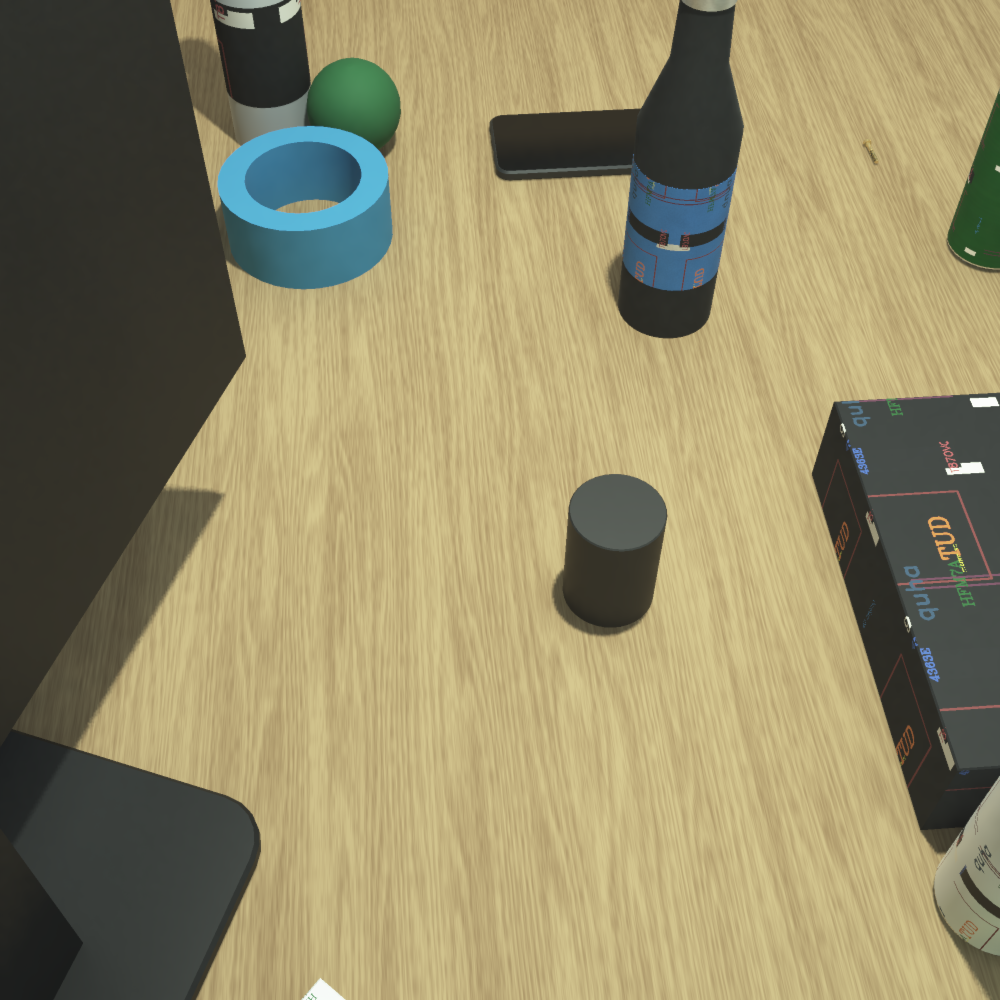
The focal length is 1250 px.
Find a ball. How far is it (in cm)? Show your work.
Position in the image: (355, 100)
Edges: (312, 83), (400, 115)
Apparent size = √((400 − 312)² + (115 − 83)²) = 94 px
True size ≈ 6.4 cm
Distance = focal length × true size / apparent size = 1250 × 6.4 / 94 = 85.1 cm
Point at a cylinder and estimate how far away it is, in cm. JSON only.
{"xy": [613, 549], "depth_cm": 60.4}
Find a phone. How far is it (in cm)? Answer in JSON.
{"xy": [563, 144], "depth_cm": 90.8}
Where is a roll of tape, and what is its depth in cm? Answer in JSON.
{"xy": [302, 177], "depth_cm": 86.4}
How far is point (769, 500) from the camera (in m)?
0.712
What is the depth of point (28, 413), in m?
0.452
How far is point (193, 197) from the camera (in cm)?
53.2
